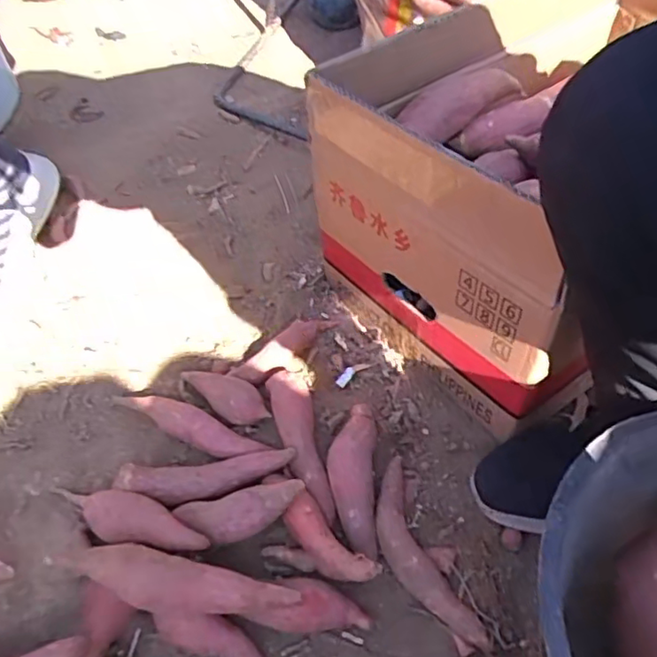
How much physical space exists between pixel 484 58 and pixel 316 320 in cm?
33.7

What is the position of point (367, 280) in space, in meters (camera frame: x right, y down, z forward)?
(0.041, -0.050, 0.625)

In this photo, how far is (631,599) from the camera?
0.427 m

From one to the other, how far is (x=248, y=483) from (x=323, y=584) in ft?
0.355

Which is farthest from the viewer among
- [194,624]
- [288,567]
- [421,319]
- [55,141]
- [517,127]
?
[55,141]

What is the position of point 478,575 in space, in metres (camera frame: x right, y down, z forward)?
(0.124, 0.204, 0.500)

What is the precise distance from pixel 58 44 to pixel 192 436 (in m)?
0.731

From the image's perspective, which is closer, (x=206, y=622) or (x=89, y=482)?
(x=206, y=622)

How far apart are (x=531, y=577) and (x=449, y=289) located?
0.829 feet

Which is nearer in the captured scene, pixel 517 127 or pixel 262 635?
pixel 262 635

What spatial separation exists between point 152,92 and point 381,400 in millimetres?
595

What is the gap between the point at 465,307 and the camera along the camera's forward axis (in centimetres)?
51.0

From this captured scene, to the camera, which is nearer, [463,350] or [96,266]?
[463,350]

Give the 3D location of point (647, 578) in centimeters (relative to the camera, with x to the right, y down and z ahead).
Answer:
(22.5, 17.6, 42.6)

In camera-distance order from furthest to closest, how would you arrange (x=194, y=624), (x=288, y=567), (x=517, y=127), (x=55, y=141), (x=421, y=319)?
(x=55, y=141) → (x=517, y=127) → (x=421, y=319) → (x=288, y=567) → (x=194, y=624)

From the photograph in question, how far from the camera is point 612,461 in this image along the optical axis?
0.401 m

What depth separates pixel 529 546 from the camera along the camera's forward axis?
1.716 feet

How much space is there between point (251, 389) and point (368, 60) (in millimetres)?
327

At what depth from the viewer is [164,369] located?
62.3 cm

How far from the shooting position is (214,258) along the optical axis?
0.724 meters

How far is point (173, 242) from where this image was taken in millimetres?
729

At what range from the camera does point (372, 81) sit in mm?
579

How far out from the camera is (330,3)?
3.782ft
